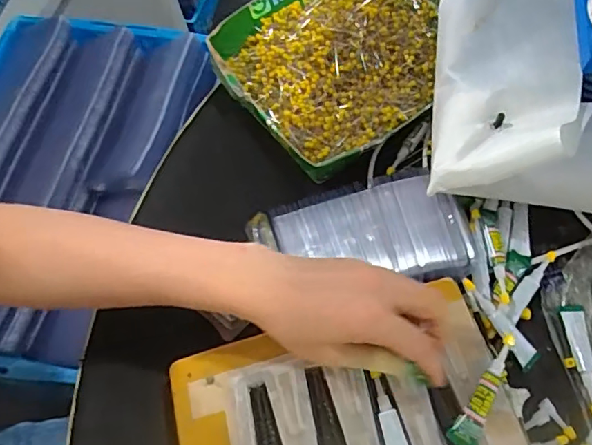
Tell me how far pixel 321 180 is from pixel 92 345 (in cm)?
23.1

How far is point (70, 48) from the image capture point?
0.737 meters

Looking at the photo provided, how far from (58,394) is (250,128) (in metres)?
0.340

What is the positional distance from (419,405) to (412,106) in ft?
0.887

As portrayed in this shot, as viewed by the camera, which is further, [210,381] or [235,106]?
[235,106]

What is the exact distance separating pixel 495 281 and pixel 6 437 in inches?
17.83

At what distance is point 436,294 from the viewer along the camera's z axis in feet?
1.088

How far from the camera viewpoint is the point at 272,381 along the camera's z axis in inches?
14.91

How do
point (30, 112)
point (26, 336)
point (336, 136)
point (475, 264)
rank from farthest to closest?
1. point (30, 112)
2. point (26, 336)
3. point (336, 136)
4. point (475, 264)

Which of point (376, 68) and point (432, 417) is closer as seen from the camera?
point (432, 417)

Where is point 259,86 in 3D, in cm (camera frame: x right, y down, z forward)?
(-3.5, -13.5, 50.3)

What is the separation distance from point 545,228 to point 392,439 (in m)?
0.221

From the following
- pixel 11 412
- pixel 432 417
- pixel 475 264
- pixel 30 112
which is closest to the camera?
pixel 432 417

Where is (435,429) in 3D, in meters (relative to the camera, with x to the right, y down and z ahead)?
(0.097, 0.142, 0.363)

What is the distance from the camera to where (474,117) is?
0.394 meters

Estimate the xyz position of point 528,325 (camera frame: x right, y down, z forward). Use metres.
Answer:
(0.188, 0.082, 0.412)

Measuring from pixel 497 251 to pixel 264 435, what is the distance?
0.747 feet

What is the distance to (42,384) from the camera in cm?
57.0

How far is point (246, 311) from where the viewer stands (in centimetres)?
32.5

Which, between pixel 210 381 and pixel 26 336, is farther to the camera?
pixel 26 336

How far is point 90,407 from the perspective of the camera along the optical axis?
0.415m

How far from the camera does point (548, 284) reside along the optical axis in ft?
1.382

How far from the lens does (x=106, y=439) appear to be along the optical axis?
407 millimetres
